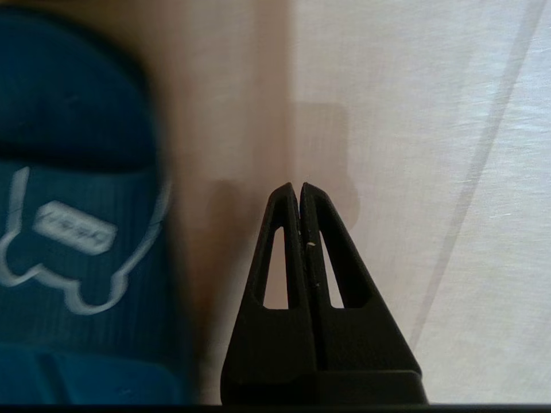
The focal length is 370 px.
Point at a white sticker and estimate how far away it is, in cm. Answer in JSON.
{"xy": [68, 225], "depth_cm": 17.3}
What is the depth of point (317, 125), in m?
0.180
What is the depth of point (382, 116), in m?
0.172
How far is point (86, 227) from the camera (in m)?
0.173
